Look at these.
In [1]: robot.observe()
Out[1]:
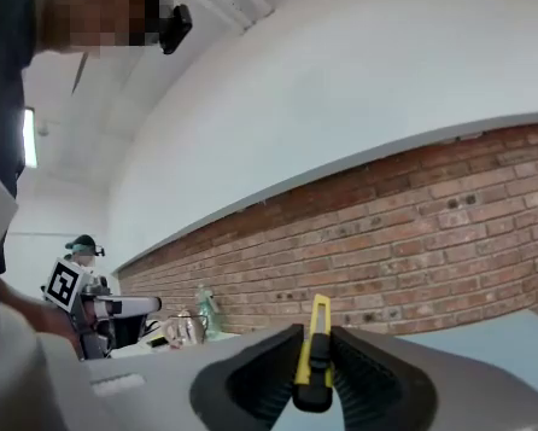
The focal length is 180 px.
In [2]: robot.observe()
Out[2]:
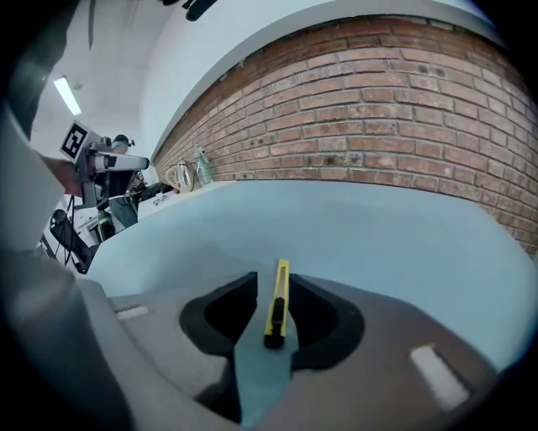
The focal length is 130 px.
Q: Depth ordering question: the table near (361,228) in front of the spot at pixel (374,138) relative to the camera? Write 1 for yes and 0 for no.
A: 1
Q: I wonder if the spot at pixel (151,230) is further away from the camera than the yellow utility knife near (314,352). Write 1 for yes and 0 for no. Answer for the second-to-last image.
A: 1
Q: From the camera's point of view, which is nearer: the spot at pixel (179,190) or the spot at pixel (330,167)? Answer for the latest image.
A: spot at pixel (330,167)
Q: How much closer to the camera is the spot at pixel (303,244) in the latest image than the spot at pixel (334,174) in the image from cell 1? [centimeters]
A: 51.1
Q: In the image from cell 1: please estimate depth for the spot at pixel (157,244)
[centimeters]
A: 136.4
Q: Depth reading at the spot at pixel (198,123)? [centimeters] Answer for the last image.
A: 80.9
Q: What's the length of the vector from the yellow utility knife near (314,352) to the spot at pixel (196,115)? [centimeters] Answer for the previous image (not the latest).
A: 141.9
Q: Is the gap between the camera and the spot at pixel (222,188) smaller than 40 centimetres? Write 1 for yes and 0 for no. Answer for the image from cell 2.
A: 0
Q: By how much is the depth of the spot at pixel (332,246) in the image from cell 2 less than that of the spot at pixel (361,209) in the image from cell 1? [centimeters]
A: 44.4
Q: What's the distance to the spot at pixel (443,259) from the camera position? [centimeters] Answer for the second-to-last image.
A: 41.8
